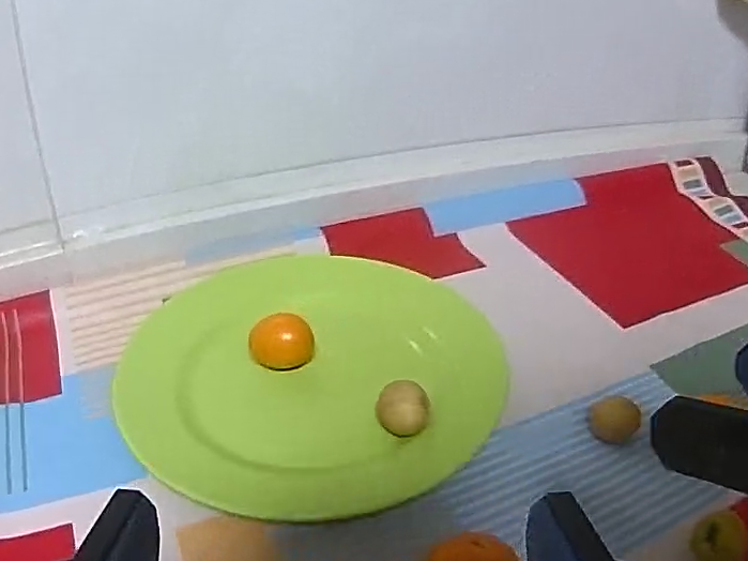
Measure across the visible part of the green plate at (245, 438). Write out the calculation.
True span: about 21.6 cm
Edges: (111, 389), (506, 389)
Span in the image = 506 - 111 = 395 px
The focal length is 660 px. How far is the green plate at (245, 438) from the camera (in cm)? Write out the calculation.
Distance from the camera = focal length * true span / span in the image = 660 * 21.6 / 395 = 36.1 cm
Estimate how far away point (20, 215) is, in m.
0.41
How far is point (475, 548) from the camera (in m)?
0.25
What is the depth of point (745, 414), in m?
0.12
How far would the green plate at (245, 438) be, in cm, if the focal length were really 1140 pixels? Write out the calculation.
Distance from the camera = focal length * true span / span in the image = 1140 * 21.6 / 395 = 62.3 cm
